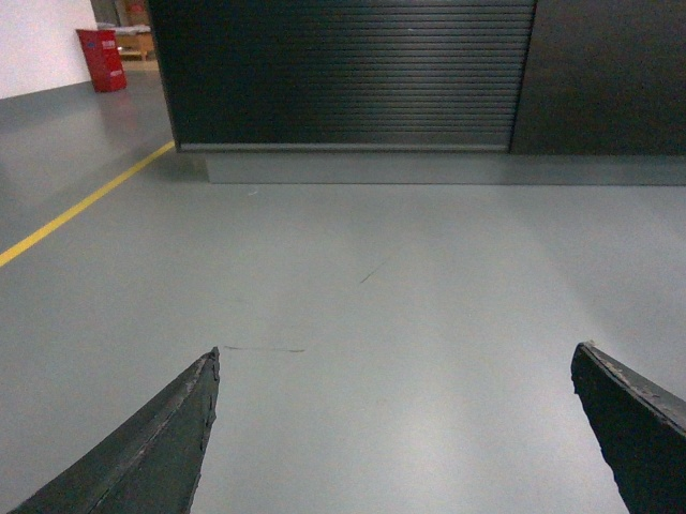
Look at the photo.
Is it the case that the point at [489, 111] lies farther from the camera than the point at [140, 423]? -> yes
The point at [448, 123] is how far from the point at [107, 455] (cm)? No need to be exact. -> I get 170 cm.
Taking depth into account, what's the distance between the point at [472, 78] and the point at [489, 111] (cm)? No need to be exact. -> It comes to 14 cm.
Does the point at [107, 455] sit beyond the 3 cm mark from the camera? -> yes
